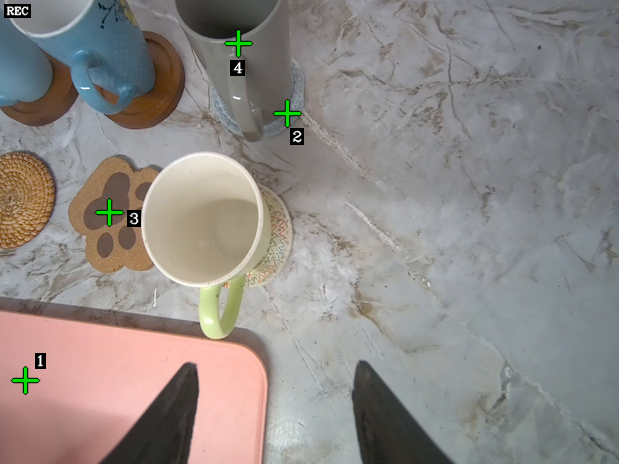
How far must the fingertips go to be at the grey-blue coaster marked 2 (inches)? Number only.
9.8

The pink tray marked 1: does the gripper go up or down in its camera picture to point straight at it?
down

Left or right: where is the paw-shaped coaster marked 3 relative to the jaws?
left

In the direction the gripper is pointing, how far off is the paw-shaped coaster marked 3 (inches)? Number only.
8.0

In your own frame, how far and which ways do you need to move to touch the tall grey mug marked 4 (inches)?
left by 1.0, up by 4.3, forward by 5.6

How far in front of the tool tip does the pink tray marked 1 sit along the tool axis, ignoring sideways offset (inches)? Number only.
4.7

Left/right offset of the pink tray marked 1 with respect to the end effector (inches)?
left by 10.6

